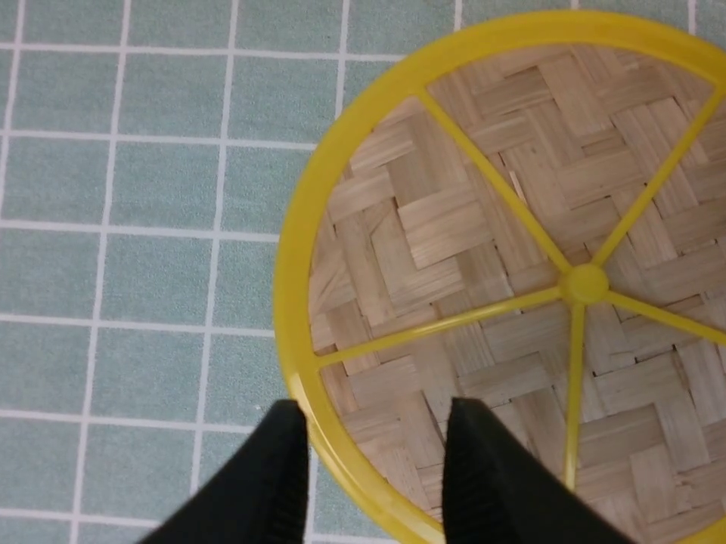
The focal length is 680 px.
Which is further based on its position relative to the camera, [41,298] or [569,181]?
[41,298]

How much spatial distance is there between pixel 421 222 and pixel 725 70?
0.419ft

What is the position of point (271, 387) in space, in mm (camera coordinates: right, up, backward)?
(-37, -47, -276)

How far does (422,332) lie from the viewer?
0.815 ft

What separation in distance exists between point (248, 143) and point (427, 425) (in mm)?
137

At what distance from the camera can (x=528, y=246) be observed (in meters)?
0.25

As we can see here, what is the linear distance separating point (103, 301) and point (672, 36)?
249mm

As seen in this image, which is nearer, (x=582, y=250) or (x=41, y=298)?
(x=582, y=250)

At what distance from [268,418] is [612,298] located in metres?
0.17

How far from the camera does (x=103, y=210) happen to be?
0.29 m

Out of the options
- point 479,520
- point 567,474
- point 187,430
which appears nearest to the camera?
point 479,520

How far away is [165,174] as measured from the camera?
28.8 cm

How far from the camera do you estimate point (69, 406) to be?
0.28m

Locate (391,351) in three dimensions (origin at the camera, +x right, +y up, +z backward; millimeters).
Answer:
(10, -30, -252)

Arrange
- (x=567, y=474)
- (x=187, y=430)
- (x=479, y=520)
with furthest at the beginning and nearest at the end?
(x=187, y=430) > (x=567, y=474) > (x=479, y=520)

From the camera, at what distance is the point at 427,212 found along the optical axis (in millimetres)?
255

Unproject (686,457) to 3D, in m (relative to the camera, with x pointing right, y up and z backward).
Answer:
(0.113, -0.065, -0.240)

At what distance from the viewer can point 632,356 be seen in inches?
9.44

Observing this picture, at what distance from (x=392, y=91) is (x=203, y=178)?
0.285ft

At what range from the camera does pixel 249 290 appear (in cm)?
28.0

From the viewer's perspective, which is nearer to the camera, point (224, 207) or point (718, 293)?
point (718, 293)

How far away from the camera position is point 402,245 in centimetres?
25.5

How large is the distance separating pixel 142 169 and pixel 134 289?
0.166ft
